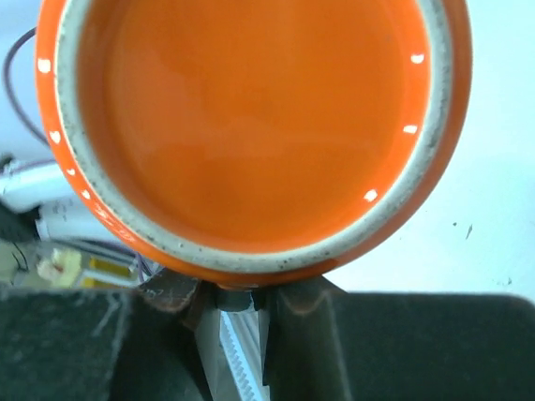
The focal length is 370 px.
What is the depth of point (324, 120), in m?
0.07
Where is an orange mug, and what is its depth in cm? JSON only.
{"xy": [254, 110], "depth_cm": 7.5}
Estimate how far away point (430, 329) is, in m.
0.03
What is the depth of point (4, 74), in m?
0.74
